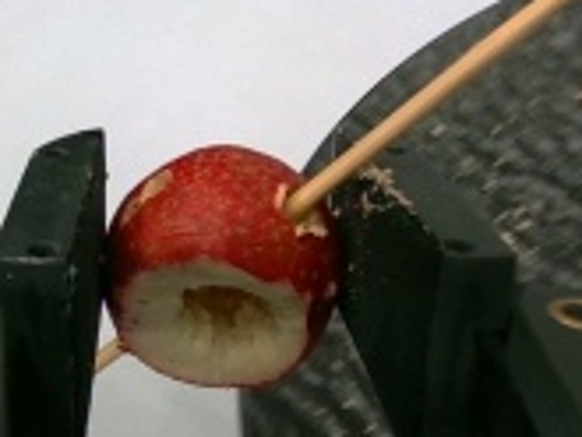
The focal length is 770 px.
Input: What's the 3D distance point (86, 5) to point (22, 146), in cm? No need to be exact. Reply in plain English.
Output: Estimated: 10 centimetres.
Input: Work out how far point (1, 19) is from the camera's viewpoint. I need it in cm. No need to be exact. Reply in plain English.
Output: 42 centimetres or so.
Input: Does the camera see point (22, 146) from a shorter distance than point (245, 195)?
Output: No.
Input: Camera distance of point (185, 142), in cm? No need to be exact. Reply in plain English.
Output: I'd estimate 28 centimetres.
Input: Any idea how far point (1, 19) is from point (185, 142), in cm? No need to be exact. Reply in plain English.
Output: Just about 21 centimetres.
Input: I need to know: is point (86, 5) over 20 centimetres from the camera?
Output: Yes.
